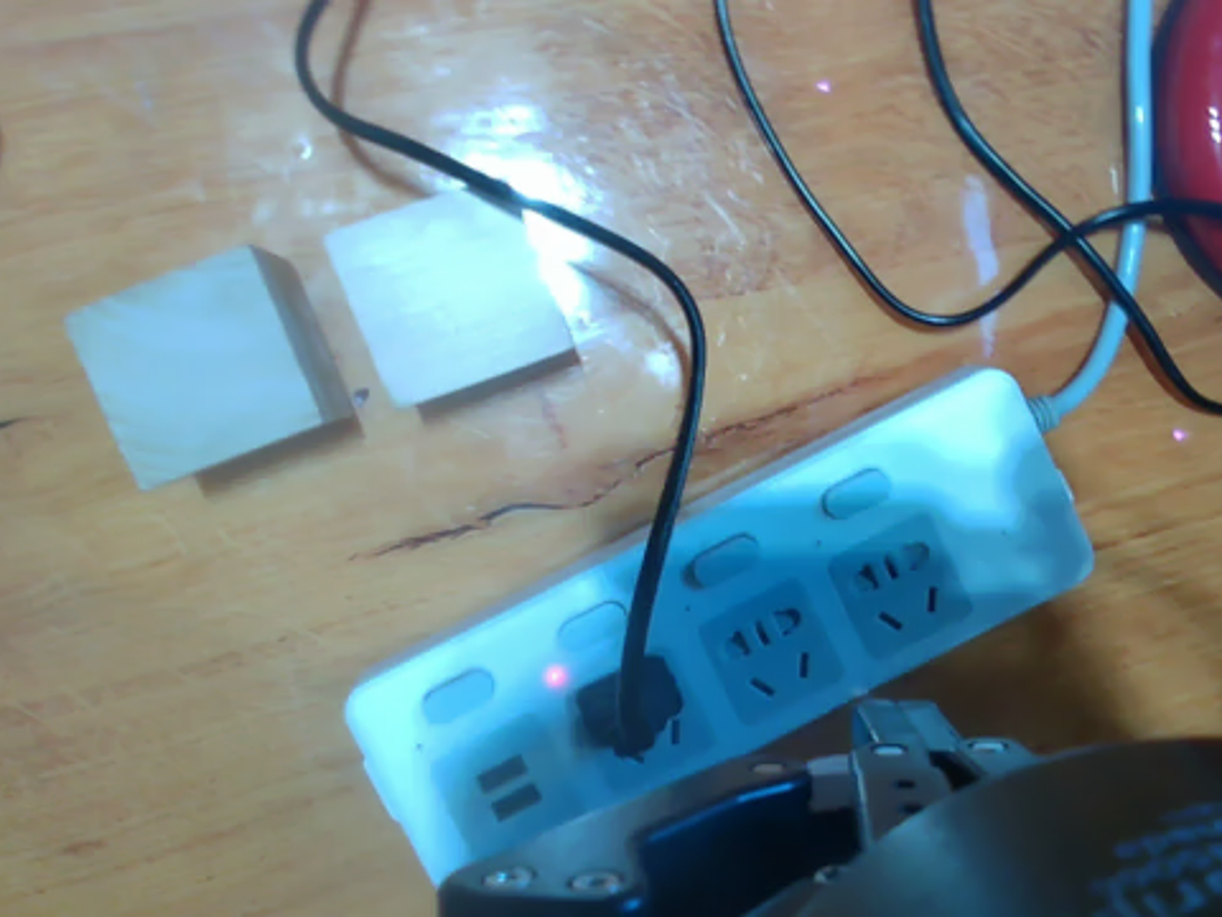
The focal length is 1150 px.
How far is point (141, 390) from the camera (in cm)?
28.6
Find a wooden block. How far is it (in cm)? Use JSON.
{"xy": [202, 345], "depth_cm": 28.7}
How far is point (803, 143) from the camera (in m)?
0.353
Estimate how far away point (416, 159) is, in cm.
33.3
